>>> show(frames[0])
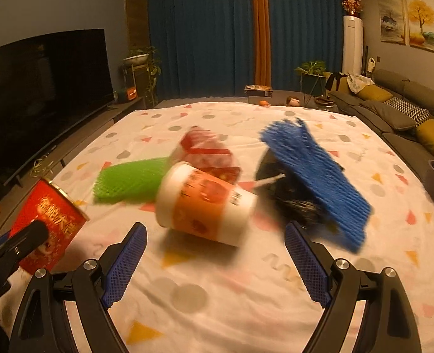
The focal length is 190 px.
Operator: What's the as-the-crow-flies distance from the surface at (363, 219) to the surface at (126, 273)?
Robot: 252 millimetres
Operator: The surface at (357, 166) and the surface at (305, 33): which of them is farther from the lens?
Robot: the surface at (305, 33)
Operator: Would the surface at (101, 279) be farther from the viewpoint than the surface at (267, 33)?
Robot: no
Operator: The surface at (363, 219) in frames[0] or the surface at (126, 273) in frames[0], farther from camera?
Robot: the surface at (363, 219) in frames[0]
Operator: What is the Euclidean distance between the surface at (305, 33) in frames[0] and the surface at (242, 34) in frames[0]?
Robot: 1041 millimetres
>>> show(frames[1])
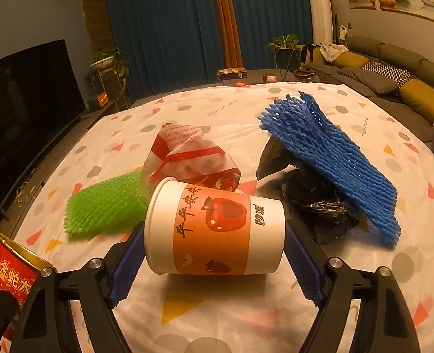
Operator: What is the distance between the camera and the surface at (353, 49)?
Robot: 1715 millimetres
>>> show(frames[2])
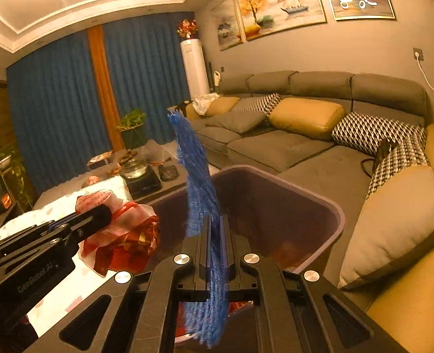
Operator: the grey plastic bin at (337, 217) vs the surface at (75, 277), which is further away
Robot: the surface at (75, 277)
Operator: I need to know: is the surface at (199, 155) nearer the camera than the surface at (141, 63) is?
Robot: yes
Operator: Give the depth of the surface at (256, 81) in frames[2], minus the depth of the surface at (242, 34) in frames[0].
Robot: -373 millimetres
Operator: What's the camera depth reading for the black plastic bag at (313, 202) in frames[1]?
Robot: 142 millimetres
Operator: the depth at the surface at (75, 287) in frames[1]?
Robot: 55 millimetres
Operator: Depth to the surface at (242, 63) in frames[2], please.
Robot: 2390 millimetres
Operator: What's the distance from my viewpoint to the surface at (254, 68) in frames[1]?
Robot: 2769 millimetres
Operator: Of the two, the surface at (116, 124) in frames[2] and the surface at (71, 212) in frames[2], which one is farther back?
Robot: the surface at (116, 124) in frames[2]
